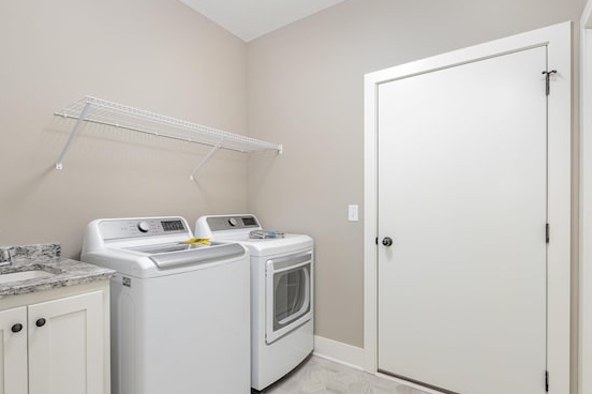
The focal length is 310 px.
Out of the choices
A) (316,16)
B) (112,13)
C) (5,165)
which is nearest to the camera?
(5,165)

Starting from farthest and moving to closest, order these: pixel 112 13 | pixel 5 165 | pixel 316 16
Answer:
pixel 316 16
pixel 112 13
pixel 5 165

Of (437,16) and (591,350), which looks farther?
(437,16)

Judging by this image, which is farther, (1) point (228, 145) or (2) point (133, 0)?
(1) point (228, 145)

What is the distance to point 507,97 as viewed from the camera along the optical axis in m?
1.79

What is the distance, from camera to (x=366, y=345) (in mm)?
2178

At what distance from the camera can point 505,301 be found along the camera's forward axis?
1.76m

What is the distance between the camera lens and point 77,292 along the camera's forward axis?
3.89 feet

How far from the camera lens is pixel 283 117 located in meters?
2.65

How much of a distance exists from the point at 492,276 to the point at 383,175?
0.88 m

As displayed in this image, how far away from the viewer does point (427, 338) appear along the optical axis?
1.98 metres

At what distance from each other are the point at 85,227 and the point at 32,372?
0.84 m

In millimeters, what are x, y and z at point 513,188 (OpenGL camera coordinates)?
(1197, 41, -1760)

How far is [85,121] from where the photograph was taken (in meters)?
1.75

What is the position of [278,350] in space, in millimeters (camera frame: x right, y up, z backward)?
(-119, -1009, -1983)

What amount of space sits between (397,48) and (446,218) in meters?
1.18

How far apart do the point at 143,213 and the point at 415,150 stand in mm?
1840

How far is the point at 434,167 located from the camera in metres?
1.99

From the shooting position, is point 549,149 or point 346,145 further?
point 346,145

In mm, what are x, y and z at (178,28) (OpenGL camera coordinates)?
(-868, 1238, -2281)

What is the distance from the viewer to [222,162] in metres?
2.63

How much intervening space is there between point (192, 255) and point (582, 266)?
74.6 inches

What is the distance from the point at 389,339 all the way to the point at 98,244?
6.28 feet
